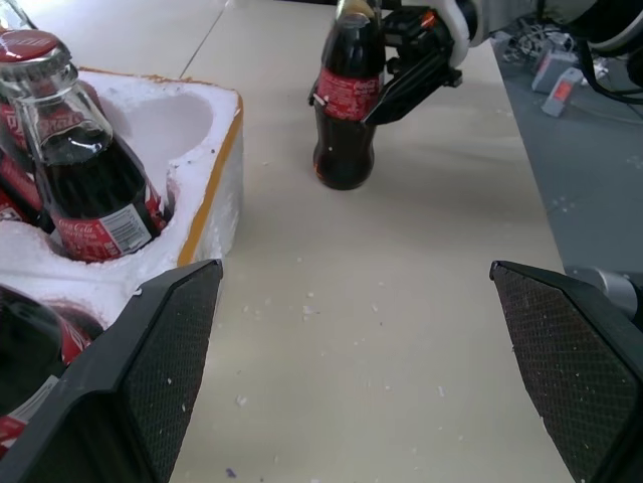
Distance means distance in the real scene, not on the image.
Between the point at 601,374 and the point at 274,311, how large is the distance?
23.0 centimetres

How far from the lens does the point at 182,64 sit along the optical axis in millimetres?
488

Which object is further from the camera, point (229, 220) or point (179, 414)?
point (229, 220)

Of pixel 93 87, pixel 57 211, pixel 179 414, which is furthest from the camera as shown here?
pixel 93 87

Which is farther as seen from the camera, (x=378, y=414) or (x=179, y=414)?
(x=378, y=414)

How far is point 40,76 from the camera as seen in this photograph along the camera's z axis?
0.470ft

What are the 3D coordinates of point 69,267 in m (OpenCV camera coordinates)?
(-0.123, 0.012, 0.192)

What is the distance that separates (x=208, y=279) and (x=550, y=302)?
7.4 cm

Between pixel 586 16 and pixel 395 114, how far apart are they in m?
0.170

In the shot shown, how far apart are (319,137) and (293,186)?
0.169ft

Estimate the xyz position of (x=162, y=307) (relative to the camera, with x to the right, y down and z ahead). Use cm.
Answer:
(-2.8, 1.1, 7.1)

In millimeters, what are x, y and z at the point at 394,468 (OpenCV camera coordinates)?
(41, 127, 222)

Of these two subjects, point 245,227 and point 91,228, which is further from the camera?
point 245,227

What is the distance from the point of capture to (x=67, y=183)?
173 mm

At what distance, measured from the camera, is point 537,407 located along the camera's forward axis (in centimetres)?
8.2

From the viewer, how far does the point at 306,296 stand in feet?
0.944

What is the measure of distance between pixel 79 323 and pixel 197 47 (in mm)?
451

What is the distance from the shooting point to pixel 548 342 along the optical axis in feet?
0.257

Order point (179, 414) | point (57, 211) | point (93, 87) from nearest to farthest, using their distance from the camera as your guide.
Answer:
point (179, 414) < point (57, 211) < point (93, 87)

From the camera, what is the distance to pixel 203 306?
8.9 centimetres

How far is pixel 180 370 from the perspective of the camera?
0.075 metres

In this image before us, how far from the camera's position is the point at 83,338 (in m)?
0.170

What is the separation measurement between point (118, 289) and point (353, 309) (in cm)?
15.7
